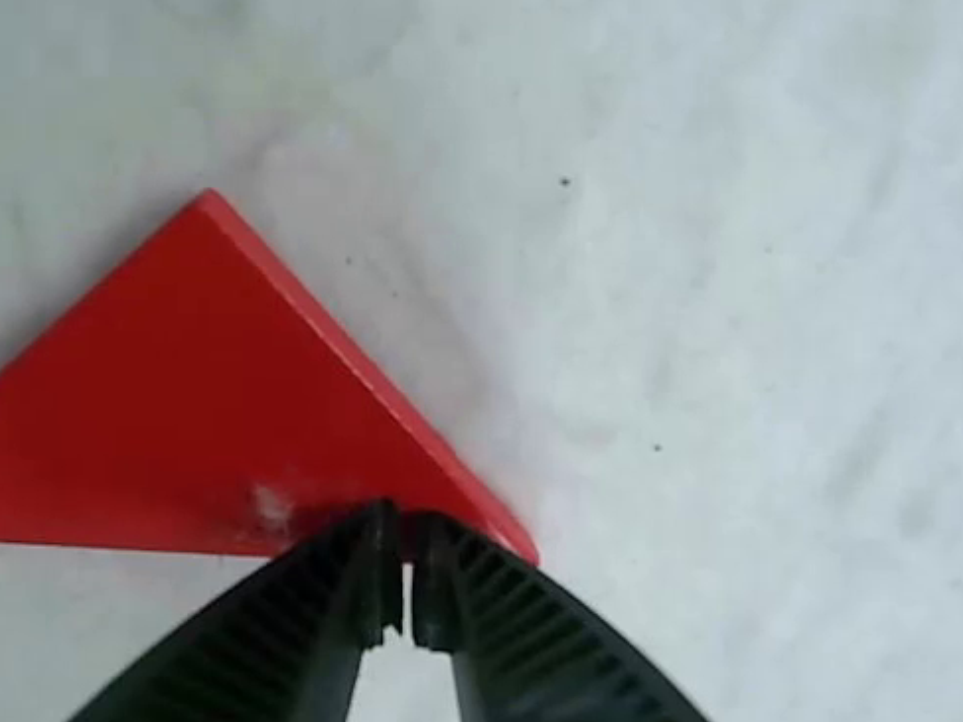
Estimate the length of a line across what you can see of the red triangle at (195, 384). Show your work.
Actual span: about 5.1 cm
Endpoints: (186, 551), (206, 191)
Span in the image = sqrt((206 - 186)^2 + (551 - 191)^2) = 361 px
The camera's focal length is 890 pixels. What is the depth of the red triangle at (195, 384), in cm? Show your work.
Distance from the camera = focal length * actual span / span in the image = 890 * 5.1 / 361 = 12.6 cm
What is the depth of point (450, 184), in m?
0.117
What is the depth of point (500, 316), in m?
0.123
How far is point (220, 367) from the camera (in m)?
0.118
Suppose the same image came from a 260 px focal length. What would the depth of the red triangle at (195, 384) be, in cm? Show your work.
Distance from the camera = focal length * actual span / span in the image = 260 * 5.1 / 361 = 3.7 cm
